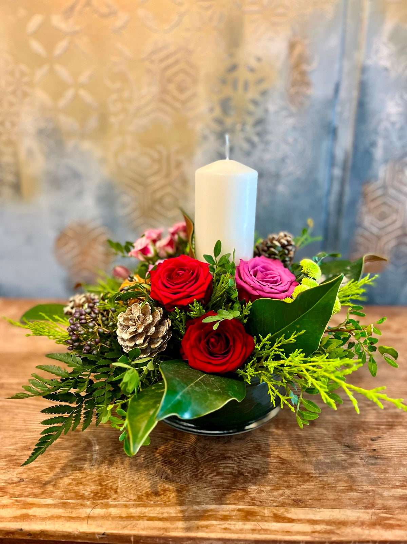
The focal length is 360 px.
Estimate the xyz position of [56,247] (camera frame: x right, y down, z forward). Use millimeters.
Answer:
(-454, -74, 1113)

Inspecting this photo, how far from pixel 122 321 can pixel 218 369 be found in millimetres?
136

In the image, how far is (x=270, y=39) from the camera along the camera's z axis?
92 centimetres

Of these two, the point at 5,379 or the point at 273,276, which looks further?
the point at 5,379

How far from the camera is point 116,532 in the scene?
0.39 m

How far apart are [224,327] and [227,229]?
14 cm

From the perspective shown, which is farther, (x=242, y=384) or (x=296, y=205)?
(x=296, y=205)

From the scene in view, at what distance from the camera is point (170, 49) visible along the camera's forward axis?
3.05 feet

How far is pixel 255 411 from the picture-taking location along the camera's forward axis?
0.49 m

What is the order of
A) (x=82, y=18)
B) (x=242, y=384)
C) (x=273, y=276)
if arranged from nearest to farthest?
(x=242, y=384) < (x=273, y=276) < (x=82, y=18)

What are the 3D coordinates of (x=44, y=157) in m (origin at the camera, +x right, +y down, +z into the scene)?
(-0.45, -0.32, 1.02)

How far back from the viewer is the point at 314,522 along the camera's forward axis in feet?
1.30

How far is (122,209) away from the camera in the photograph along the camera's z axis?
1.06 metres

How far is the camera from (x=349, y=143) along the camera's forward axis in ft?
3.25

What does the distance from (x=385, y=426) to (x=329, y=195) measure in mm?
677

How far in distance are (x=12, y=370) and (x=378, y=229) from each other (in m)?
1.01

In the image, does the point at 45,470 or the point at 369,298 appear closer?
the point at 45,470

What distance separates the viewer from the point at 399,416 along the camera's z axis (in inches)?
22.0

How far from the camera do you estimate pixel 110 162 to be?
3.34 ft

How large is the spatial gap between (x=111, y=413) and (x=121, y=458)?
0.23 ft

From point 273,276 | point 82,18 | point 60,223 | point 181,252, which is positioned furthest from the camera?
point 60,223

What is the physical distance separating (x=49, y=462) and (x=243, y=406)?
0.87 feet

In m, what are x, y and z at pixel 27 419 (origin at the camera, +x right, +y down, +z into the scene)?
(-0.27, 0.23, 0.55)
